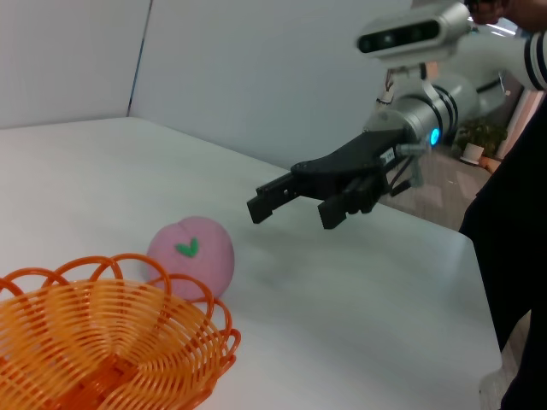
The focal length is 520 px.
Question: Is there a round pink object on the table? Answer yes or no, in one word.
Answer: Yes

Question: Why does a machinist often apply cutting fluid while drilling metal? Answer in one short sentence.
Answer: It cools and lubricates the drill bit so it cuts better and lasts longer.

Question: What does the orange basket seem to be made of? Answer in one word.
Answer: Plastic

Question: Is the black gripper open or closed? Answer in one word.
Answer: Open

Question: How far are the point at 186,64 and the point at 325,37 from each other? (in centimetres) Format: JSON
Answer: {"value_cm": 20.6}

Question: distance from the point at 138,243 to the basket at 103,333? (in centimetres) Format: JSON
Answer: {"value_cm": 14.7}

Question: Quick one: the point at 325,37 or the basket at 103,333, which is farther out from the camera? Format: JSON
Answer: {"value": "point at 325,37"}

